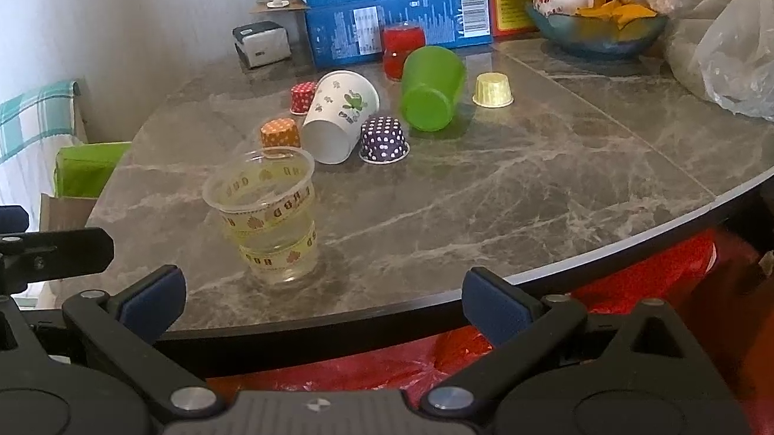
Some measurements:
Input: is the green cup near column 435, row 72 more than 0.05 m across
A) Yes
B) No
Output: A
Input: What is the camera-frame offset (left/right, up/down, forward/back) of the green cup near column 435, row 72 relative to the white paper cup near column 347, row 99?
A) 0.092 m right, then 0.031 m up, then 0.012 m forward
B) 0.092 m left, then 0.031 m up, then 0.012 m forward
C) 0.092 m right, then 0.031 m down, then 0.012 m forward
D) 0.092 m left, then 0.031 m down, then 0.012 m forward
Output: A
